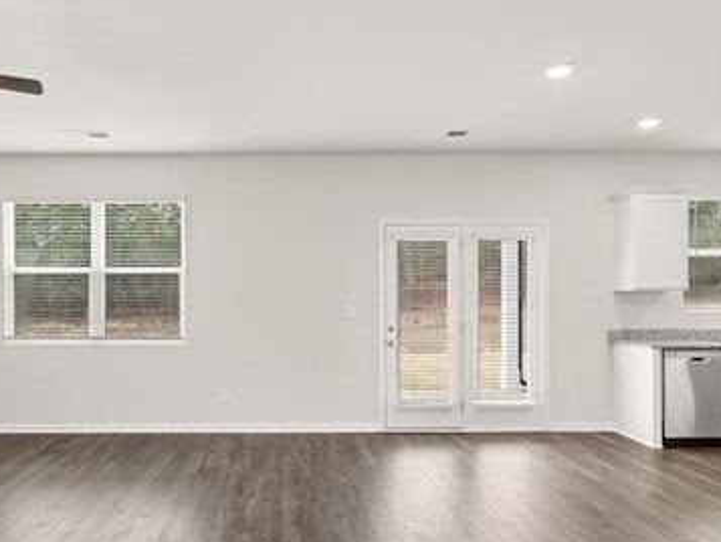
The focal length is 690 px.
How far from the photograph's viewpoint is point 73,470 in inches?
193

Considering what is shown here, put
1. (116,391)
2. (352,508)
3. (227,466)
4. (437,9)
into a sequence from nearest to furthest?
(437,9) → (352,508) → (227,466) → (116,391)

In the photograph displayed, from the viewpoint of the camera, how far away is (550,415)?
22.0ft

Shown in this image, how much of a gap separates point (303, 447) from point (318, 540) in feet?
7.42

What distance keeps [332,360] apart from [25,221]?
10.6ft

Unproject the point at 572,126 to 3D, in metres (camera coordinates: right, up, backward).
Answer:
(1.66, 1.14, -5.72)

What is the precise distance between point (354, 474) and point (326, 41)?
295 cm

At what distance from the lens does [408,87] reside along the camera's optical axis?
4.54 meters

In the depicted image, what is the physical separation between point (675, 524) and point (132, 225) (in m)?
5.03

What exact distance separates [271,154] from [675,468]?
4.26 m

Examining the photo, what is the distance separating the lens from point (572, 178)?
6.86 m

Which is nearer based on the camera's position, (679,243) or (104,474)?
(104,474)

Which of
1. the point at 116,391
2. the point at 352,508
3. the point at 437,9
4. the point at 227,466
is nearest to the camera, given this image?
the point at 437,9

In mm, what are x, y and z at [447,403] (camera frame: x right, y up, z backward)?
(808, -1259, -6627)

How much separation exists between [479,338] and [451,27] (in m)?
3.74

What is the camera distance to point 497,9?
3.35 meters

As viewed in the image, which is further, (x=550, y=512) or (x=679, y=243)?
(x=679, y=243)

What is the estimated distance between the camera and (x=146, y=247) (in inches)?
256

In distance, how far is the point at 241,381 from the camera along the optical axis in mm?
6459

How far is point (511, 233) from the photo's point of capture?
267 inches

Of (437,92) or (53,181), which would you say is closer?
(437,92)

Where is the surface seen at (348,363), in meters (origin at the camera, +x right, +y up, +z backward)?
(-0.13, -0.88, -6.56)

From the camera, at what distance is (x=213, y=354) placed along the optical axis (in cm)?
643
